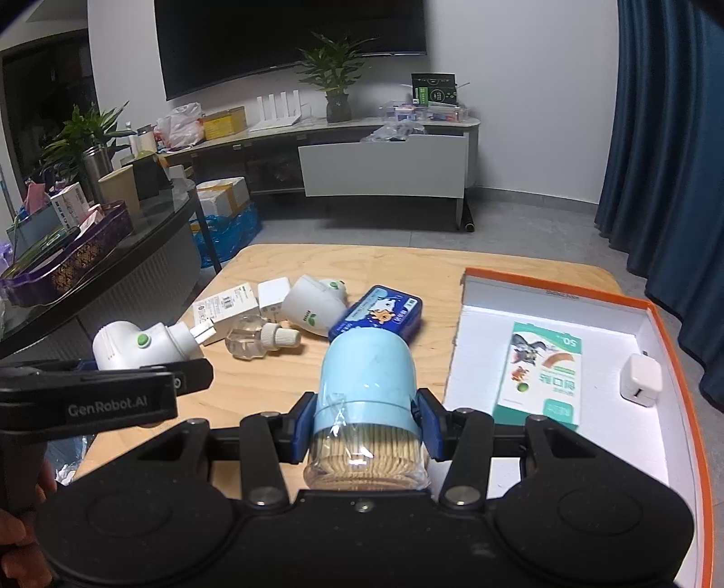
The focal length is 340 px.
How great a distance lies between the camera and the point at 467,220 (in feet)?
4.29

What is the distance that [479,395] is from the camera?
0.27 metres

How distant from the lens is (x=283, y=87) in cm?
128.5

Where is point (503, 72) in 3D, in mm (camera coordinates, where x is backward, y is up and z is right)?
(-1091, 1071, 606)

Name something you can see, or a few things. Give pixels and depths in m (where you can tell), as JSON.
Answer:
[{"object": "clear bottle", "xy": [260, 341]}, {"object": "green bandage pack", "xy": [540, 375], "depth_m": 0.239}, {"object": "orange-rimmed white box", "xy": [588, 407], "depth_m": 0.241}, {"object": "blue tin", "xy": [378, 316], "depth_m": 0.310}, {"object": "small white charger", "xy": [640, 377], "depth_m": 0.224}, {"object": "light-blue toothpick jar", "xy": [366, 385], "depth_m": 0.115}]

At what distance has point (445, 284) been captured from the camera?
0.40 metres

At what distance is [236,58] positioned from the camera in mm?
1157

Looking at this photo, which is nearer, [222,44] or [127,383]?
[127,383]

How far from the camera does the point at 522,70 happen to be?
3.469 ft

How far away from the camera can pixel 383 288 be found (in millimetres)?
343

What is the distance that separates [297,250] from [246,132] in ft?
3.86

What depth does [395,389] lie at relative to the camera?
118 millimetres

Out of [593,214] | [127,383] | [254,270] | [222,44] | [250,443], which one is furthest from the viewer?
[593,214]

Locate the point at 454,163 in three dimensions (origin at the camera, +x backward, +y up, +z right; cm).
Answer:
(-102.7, 52.1, 30.4)

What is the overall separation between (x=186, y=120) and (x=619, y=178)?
6.425ft

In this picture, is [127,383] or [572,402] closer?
[127,383]

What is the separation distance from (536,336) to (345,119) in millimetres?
1262

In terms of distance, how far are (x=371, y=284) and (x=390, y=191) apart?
2.773 feet
